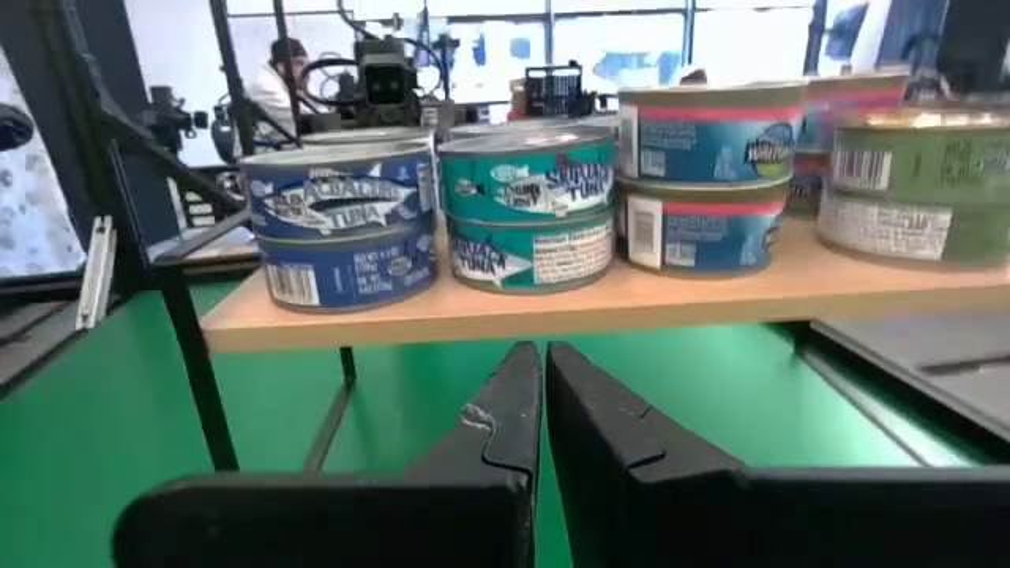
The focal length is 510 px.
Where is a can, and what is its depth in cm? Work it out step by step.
Pixel: (531, 175)
Edge pixels: (444, 188), (613, 165)
Span in the image = sqrt((613 - 444)^2 + (188 - 165)^2) = 171 px
True span ≈ 7.9 cm
Depth = focal length * true span / span in the image = 510 * 7.9 / 171 = 23.6 cm
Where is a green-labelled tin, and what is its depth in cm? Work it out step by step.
Pixel: (531, 257)
Edge pixels: (450, 256), (612, 250)
Span in the image = sqrt((612 - 450)^2 + (256 - 250)^2) = 162 px
True span ≈ 8.1 cm
Depth = focal length * true span / span in the image = 510 * 8.1 / 162 = 25.5 cm
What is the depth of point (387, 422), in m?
0.39
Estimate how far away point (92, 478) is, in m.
0.34
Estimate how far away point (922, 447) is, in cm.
33.5
